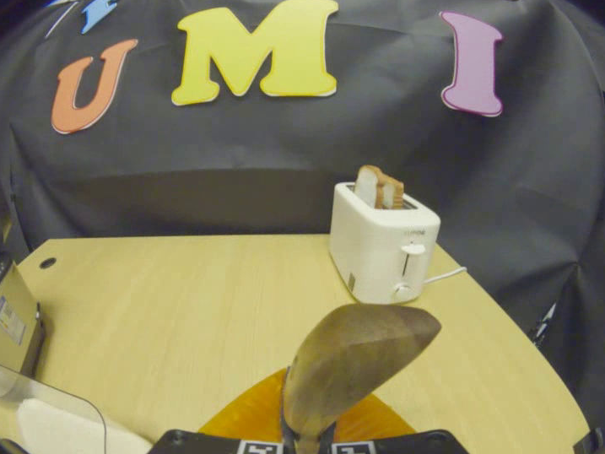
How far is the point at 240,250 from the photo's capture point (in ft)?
1.917

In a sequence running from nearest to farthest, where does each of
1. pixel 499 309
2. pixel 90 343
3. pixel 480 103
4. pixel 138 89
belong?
1. pixel 90 343
2. pixel 499 309
3. pixel 480 103
4. pixel 138 89

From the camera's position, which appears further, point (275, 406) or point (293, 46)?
point (293, 46)

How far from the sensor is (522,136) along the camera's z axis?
46.0 cm

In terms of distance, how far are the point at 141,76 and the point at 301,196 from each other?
0.547 m

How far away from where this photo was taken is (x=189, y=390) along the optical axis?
0.805ft

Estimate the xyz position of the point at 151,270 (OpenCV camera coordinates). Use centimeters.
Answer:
(-30.9, 9.3, 49.2)

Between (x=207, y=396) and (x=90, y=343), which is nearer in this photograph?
(x=207, y=396)

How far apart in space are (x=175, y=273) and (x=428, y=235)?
1.483 ft

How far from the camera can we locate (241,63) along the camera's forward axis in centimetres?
47.6

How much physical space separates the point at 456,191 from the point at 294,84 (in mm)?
448

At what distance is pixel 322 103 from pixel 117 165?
517 millimetres

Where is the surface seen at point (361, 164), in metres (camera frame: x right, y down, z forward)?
(0.122, -0.151, 0.552)

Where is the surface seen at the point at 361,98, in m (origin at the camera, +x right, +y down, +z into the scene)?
(0.115, -0.296, 0.486)

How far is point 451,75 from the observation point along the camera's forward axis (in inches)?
16.71

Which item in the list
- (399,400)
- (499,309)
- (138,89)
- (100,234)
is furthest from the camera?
(100,234)

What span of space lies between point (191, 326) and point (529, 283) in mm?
823

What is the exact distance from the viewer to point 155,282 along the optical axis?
0.453 meters

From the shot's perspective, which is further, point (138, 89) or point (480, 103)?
point (138, 89)

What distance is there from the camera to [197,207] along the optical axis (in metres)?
0.618

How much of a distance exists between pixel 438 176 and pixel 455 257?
248 mm

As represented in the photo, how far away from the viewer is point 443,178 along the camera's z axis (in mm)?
558

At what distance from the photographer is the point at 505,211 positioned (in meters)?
0.548
